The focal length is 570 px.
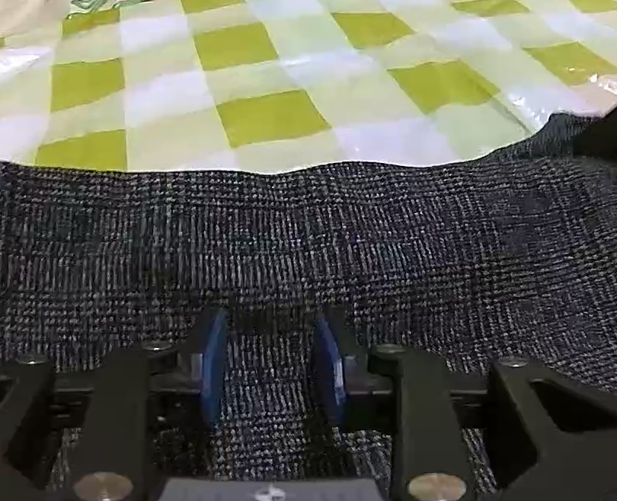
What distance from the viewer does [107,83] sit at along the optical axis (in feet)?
1.239

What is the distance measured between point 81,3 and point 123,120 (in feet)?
0.947

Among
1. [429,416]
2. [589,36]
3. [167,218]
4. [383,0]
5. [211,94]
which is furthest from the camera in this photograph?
[383,0]

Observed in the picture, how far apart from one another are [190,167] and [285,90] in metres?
0.092

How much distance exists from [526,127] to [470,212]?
14.4 centimetres

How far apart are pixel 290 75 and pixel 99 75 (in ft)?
0.472

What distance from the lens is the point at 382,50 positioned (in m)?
0.388

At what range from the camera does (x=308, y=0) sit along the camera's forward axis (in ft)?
1.526

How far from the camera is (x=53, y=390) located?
9.0cm

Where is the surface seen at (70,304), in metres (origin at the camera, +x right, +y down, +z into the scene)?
(-0.070, 0.017, 0.160)

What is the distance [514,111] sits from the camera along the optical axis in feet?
1.037

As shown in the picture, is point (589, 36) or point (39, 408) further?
point (589, 36)

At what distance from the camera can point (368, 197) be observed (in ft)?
0.635

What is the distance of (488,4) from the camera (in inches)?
17.83

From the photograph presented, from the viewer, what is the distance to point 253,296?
0.559ft

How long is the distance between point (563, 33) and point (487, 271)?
323mm

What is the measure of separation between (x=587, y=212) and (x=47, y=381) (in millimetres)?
191

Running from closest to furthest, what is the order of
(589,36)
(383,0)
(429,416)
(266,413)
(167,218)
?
(429,416) < (266,413) < (167,218) < (589,36) < (383,0)

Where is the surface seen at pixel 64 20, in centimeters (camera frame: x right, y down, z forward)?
(-22.9, -21.4, 47.2)

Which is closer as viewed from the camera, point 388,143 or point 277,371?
point 277,371

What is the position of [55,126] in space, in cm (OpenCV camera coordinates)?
(-16.4, -7.8, 34.0)

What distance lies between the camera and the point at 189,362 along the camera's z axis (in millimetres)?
107

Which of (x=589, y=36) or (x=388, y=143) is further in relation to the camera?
(x=589, y=36)
